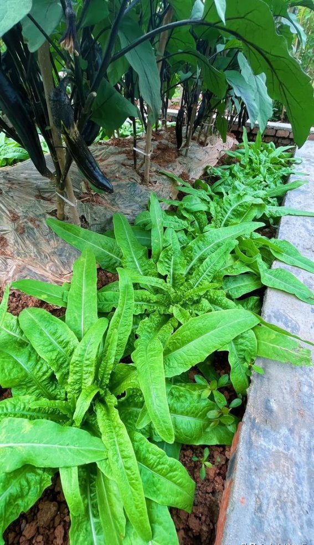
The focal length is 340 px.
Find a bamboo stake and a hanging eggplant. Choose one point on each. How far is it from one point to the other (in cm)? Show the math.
Bamboo stake: pixel (56, 136), depth ≈ 77.3 cm
Hanging eggplant: pixel (75, 138), depth ≈ 69.3 cm
Difference in the image plane ≈ 7.1 cm
Depth difference = 77.3 − 69.3 = 8.0 cm
Total distance = √(difference in the image plane² + depth difference²) = √(7.1² + 8.0²) = 10.7 cm
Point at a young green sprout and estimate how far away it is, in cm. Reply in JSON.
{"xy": [224, 413], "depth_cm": 59.2}
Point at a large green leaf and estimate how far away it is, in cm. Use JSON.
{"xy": [154, 374], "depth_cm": 54.4}
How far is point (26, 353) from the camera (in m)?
0.622
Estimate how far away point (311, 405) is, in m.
0.602
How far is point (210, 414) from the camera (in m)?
0.583
